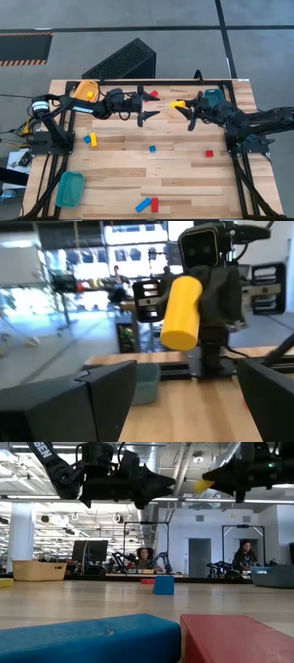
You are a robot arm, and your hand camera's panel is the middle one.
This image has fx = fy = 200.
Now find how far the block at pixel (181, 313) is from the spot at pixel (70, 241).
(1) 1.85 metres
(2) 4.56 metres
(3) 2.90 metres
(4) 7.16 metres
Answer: 2
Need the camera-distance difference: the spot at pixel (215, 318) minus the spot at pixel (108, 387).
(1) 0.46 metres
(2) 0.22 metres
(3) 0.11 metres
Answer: 3
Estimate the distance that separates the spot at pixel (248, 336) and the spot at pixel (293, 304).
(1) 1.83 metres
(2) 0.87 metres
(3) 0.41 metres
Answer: 1
